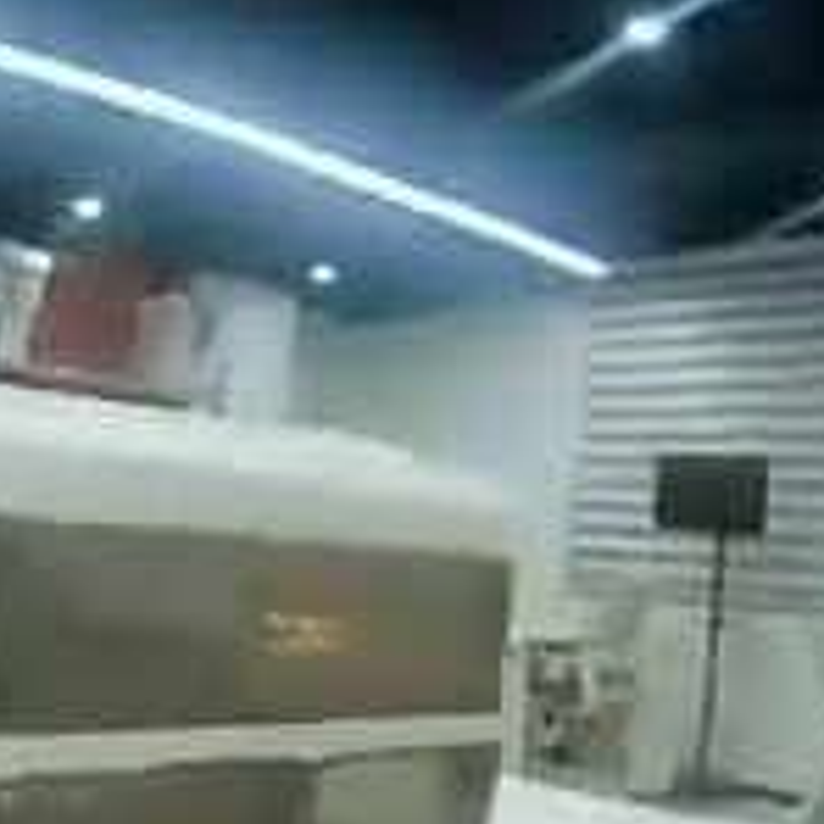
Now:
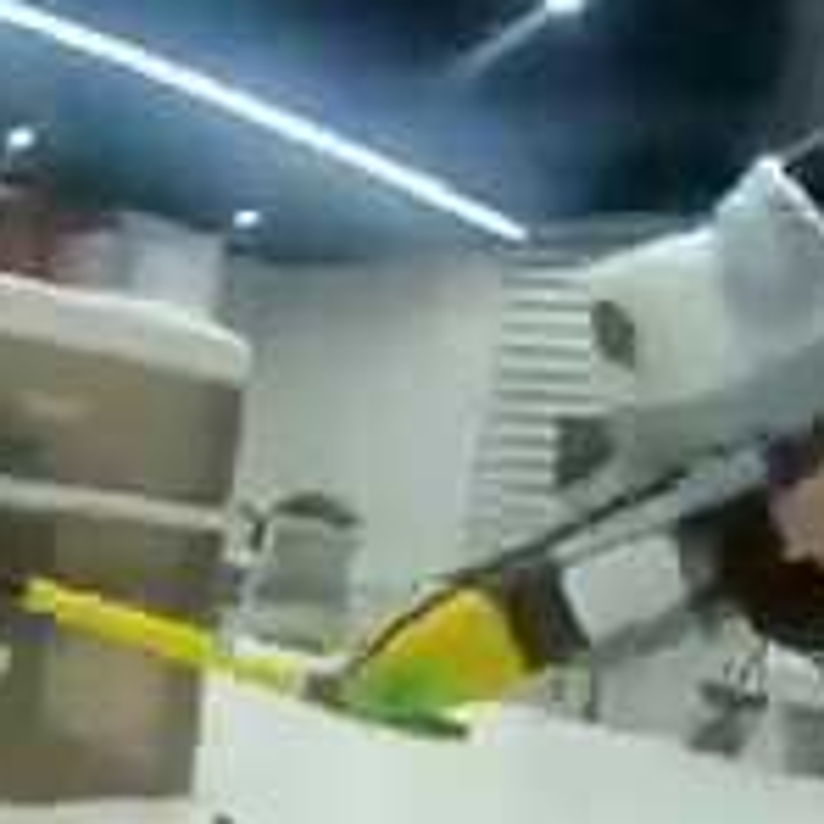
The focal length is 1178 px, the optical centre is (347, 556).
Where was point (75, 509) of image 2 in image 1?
[331, 752]
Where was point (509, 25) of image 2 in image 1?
[584, 59]
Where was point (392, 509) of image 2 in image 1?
hidden
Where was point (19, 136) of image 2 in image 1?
[88, 206]
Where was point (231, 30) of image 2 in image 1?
[303, 84]
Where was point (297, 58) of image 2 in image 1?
[373, 109]
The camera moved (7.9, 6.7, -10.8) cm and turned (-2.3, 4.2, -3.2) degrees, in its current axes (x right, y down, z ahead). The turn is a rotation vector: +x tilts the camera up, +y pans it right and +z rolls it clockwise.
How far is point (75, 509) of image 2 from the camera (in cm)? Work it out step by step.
In image 1: (331, 752)
Lens distortion: small
Without the rotation = (331, 752) rotated by (2.3, -4.2, 3.2) degrees = (235, 701)
Shift in y = 701 - 509 = 192 px
Pixels from centre = 701 - 556 = 145 px
Depth = (focal length * move down - pixels from centre * move ahead) / shift = (1178 * 6.7 - 145 * (-10.8)) / 192 = (7892.6 - (-1566)) / 192 = 9458.6 / 192 = 49.3 cm
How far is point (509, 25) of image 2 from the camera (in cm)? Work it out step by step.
In image 1: (584, 59)
Lens distortion: too large to triangulate
Depth ~ 385.9 cm
